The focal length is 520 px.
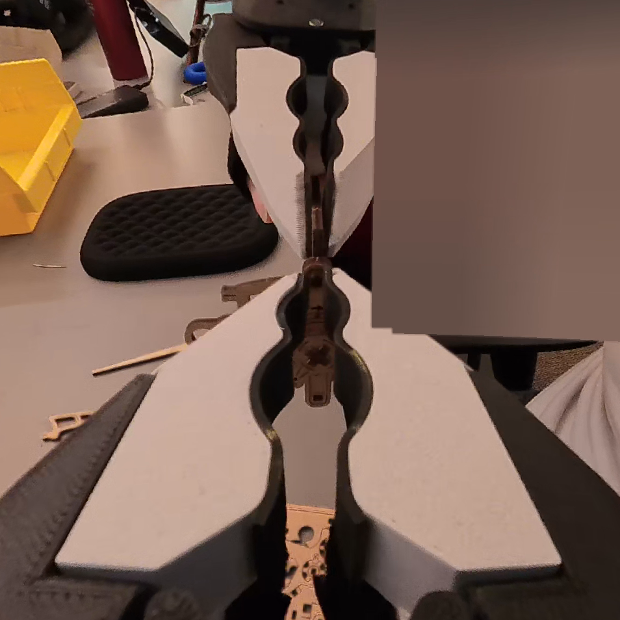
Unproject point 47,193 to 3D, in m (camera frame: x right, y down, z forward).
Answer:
(-0.276, -0.120, 0.560)

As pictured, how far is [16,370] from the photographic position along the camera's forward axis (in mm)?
409

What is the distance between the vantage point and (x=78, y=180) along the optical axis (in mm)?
619

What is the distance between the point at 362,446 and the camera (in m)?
0.080

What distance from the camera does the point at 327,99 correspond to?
0.674 ft

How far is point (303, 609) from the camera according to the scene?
10.51 inches

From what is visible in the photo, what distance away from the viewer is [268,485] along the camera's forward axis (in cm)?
7.4

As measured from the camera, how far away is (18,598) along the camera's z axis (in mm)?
61

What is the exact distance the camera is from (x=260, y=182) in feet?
0.572

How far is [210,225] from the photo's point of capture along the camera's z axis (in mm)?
499

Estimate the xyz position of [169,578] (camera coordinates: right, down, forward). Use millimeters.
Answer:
(-17, 33, 63)

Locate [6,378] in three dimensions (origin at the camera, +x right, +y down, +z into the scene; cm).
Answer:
(-23.3, 5.4, 40.5)
